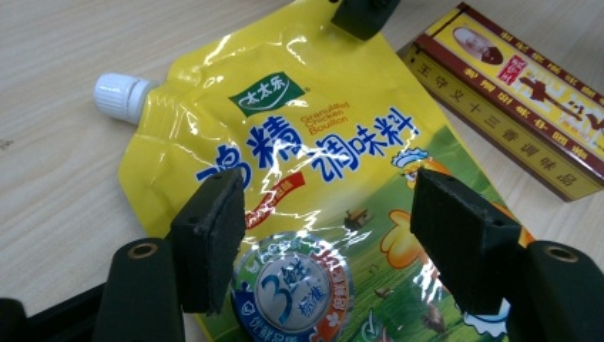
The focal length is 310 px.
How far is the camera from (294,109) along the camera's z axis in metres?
0.146

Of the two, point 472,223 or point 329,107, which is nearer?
point 472,223

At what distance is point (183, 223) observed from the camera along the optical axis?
0.212 feet

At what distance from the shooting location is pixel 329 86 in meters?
0.160

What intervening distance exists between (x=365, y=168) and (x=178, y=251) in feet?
0.289

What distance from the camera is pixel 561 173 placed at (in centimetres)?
16.0

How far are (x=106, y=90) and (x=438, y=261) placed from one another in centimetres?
14.4

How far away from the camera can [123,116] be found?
0.137 metres

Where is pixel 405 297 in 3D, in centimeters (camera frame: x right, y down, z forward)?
(3.7, 4.5, 11.0)

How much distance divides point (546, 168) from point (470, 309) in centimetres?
13.4

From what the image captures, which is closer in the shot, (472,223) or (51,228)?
(472,223)

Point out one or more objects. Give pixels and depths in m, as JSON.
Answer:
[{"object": "white cap", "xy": [121, 97], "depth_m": 0.133}]

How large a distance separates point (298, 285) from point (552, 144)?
0.146 meters

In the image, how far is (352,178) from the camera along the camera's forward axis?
0.129 m

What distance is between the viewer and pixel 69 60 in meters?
0.158

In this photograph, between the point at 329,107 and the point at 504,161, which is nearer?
the point at 329,107

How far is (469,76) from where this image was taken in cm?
16.5

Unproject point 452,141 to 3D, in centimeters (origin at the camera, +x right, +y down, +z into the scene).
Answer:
(7.6, -1.5, 15.6)
